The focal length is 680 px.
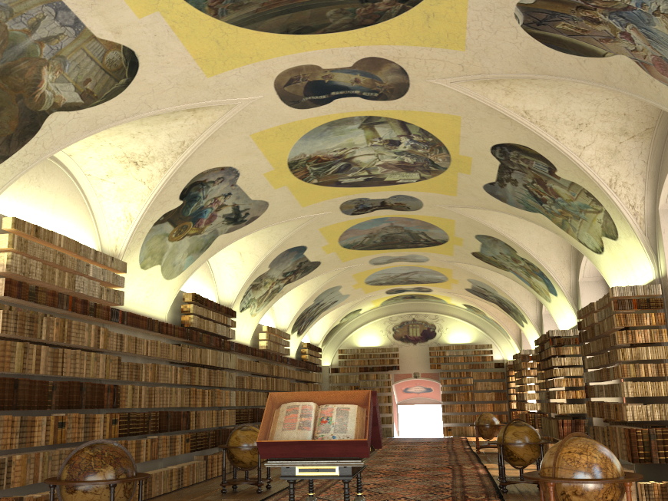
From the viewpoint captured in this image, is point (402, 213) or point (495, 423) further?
point (495, 423)

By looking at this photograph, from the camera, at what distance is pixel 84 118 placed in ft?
35.3

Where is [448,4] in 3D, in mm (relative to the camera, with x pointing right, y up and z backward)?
(1600, 3460, -9590)

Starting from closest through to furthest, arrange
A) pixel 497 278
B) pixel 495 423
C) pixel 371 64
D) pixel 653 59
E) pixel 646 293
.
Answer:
pixel 653 59 → pixel 371 64 → pixel 646 293 → pixel 495 423 → pixel 497 278

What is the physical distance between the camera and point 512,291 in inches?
1099

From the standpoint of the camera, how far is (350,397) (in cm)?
803

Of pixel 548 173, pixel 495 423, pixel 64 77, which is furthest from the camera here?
pixel 495 423

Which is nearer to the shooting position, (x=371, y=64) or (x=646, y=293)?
(x=371, y=64)

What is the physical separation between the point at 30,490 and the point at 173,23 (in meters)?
8.14

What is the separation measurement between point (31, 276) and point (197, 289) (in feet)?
31.1

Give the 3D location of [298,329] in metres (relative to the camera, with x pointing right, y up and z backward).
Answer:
(-1.66, -3.66, -31.49)

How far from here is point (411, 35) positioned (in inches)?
417

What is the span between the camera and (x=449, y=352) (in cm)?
3716

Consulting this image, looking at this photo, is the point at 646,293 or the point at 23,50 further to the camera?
the point at 646,293

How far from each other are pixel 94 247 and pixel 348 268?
14635 millimetres

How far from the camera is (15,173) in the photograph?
10507mm

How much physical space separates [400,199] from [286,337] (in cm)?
1136

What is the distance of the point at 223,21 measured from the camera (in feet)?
32.9

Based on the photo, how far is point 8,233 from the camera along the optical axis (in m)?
11.4

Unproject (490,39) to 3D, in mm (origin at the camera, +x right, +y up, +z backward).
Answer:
(2330, 3149, -10195)

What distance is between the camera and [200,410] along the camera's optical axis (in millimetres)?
18355

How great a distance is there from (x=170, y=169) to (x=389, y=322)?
2657cm

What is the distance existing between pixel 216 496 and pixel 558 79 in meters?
10.4
